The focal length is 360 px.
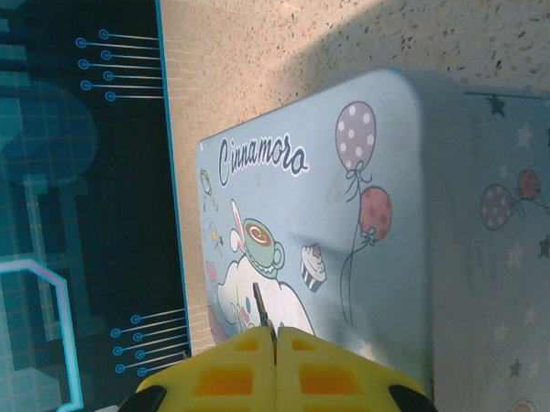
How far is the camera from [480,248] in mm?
84

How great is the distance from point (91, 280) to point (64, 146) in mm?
248

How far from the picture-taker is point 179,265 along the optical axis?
73.3cm

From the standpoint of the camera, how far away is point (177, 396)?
0.059 metres

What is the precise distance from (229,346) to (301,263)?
0.153ft

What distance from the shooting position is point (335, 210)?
9.7 centimetres

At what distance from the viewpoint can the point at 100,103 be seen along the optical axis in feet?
2.139

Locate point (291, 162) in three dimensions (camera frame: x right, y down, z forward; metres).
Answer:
(0.005, -0.014, 0.114)

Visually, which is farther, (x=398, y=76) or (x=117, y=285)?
(x=117, y=285)

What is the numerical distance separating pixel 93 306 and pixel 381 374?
71.5cm

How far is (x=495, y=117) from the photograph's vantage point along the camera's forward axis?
8.7 cm

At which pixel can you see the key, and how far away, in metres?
(262, 311), 0.151 metres

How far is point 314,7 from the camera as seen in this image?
0.739ft

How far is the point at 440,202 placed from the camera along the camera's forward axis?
77mm

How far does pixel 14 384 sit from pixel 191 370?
0.751 metres

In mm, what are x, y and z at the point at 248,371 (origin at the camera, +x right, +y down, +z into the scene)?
(-5, 32, 69)

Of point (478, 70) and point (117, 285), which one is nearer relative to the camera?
point (478, 70)

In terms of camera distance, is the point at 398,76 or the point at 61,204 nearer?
the point at 398,76
